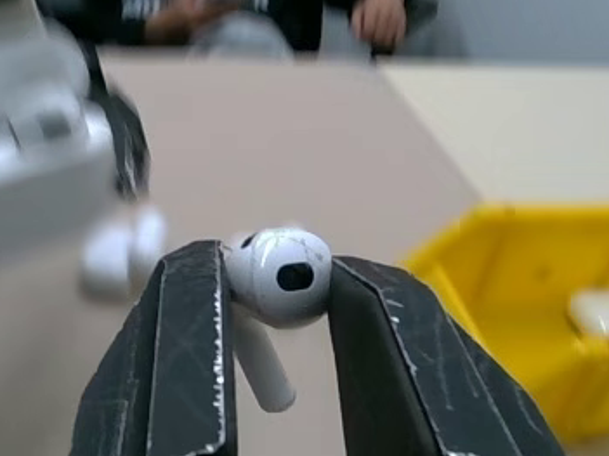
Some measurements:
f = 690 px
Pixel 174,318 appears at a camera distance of 2.8 inches.
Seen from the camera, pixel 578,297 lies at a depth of 16.6 inches.
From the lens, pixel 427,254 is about 15.0 inches away.
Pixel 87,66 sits 6.9 inches from the camera.
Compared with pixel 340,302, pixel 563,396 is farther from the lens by 9.1 inches.
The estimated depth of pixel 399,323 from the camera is 2.9 inches.
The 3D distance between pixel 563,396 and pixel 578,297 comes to 4.6 inches.
